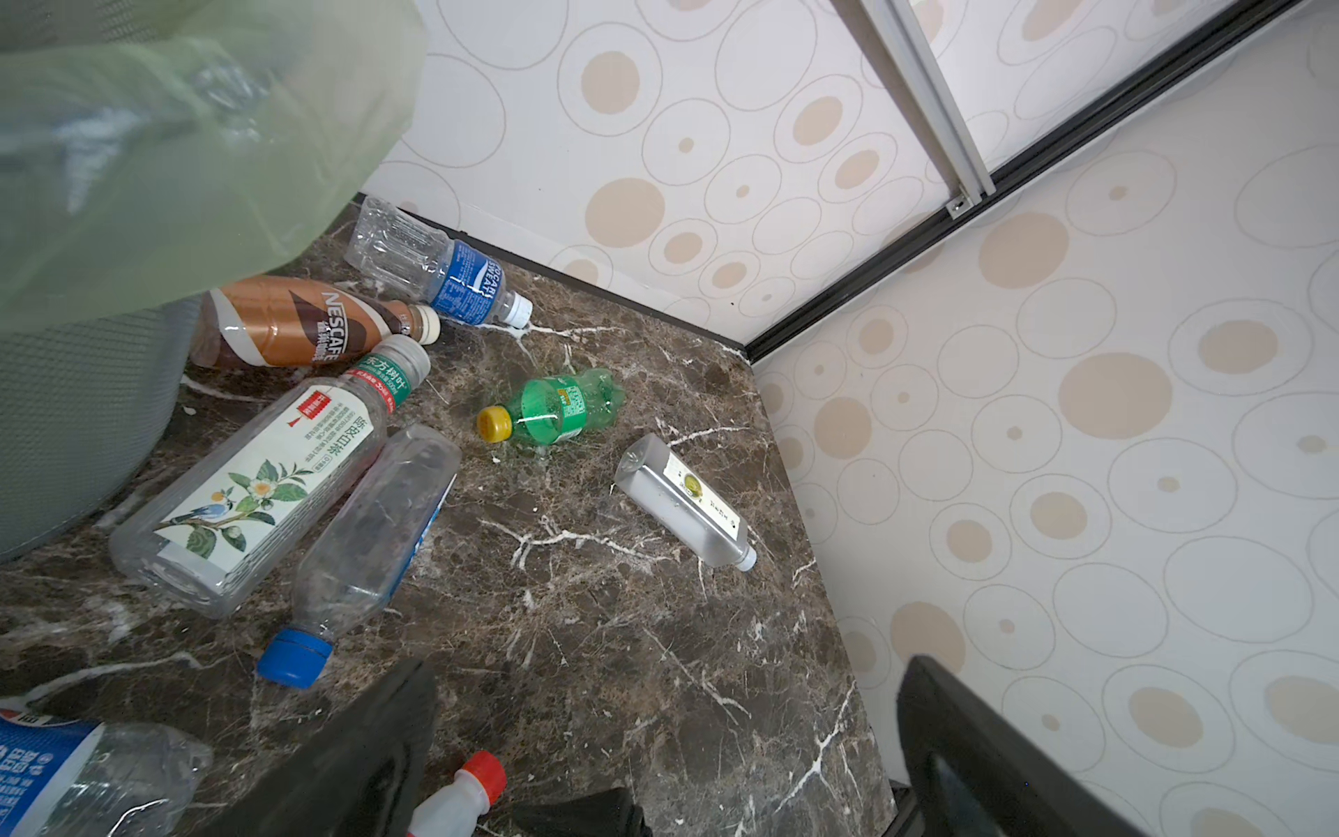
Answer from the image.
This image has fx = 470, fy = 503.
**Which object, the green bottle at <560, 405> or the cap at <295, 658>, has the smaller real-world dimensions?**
cap

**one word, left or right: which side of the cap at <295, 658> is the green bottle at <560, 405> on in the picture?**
right

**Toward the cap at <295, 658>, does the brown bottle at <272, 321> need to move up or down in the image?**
down

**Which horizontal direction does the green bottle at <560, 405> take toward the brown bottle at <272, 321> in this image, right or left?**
left

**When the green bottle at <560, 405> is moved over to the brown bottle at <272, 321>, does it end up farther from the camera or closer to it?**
closer

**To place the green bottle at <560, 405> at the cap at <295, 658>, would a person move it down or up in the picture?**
down

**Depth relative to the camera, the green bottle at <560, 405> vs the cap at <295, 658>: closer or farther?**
farther

